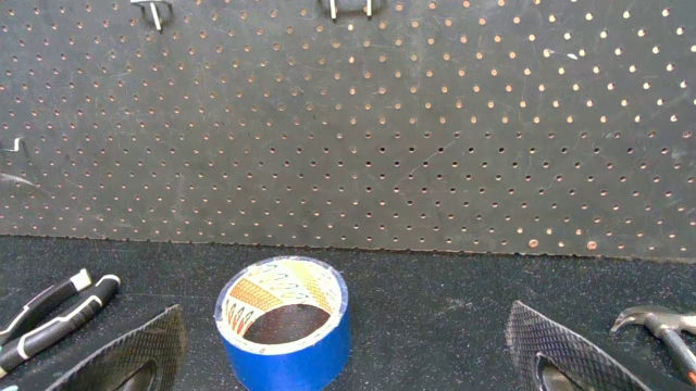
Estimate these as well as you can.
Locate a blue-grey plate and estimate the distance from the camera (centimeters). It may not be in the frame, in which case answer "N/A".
N/A
